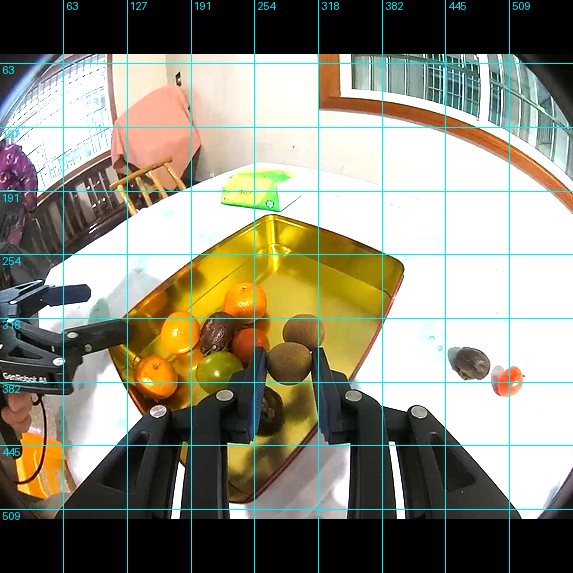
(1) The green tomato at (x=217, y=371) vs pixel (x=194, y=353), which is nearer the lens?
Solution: Pretty sure it's the green tomato at (x=217, y=371).
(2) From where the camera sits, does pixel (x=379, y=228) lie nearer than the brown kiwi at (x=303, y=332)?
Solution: no
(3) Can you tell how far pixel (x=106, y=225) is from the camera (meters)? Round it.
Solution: Depth: 1.47 meters.
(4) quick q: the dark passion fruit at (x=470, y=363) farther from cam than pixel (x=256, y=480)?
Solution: yes
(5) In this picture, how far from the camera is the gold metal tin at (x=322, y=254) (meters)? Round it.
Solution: Somewhere near 0.25 meters.
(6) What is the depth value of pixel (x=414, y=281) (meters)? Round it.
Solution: 0.24 meters or so.
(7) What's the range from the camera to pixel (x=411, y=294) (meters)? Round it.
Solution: It's about 0.23 meters away.
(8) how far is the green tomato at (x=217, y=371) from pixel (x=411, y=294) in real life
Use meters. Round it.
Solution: Approximately 0.22 meters.
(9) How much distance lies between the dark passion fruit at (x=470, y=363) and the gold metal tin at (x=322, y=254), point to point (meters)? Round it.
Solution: They're about 0.20 meters apart.
